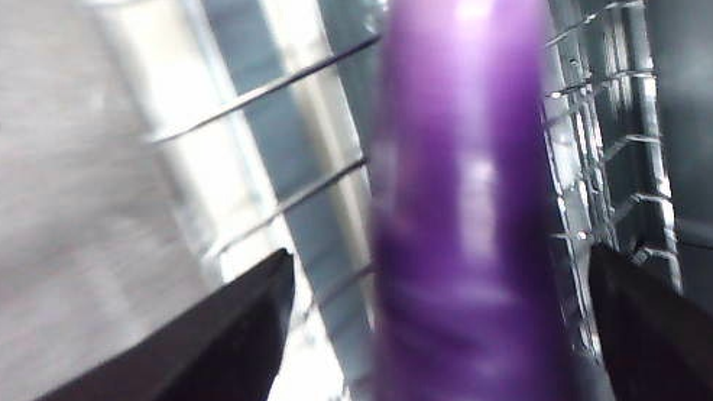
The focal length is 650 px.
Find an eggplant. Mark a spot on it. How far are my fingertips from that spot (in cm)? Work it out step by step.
Where the fingertips would meet: at (446, 267), depth ≈ 12.3 cm
Eggplant: at (466, 200), depth ≈ 10.1 cm
Ahead = object depth − fingertip depth = 10.1 − 12.3 = -2.2 cm
Right of the fingertips ≈ 0.3 cm
Down from the fingertips ≈ -1.6 cm
Straight-line distance = √(ahead² + right² + down²) = √((-2.2)² + 0.3² + (-1.6)²) = 2.7 cm
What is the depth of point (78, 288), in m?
0.169
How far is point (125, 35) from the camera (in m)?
0.171
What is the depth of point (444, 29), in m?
0.099
